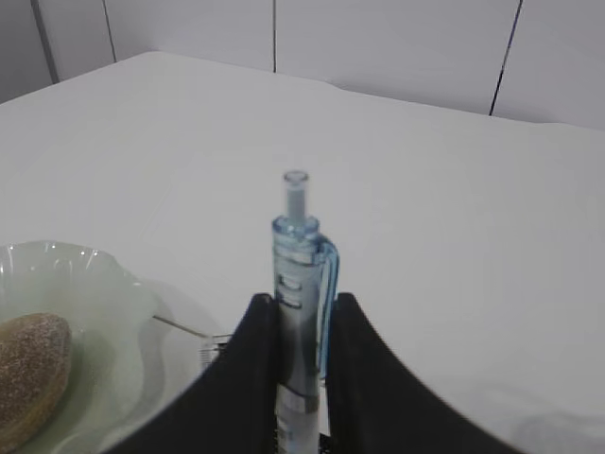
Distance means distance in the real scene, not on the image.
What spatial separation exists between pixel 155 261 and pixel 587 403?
361 millimetres

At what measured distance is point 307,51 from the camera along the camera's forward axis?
0.866 meters

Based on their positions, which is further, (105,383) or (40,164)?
(40,164)

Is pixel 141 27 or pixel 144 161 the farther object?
pixel 141 27

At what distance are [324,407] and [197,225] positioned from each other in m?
0.244

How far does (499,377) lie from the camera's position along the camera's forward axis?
13.05 inches

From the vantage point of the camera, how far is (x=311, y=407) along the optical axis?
121mm

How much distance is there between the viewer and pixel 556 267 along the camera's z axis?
0.432m

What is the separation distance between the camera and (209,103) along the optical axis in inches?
30.64

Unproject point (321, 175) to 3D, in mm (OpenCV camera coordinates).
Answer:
(22, -41, 575)

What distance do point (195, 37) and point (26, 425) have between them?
84.4 cm

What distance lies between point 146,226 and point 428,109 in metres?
0.498

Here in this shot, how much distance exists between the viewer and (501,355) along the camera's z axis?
347 millimetres

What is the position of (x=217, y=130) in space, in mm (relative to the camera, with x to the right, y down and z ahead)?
(-127, -116, 686)

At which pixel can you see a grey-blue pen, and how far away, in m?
(300, 273), 0.104 m

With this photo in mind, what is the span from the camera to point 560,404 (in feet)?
1.030

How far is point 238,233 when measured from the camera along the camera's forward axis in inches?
18.67

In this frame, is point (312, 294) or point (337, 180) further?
point (337, 180)
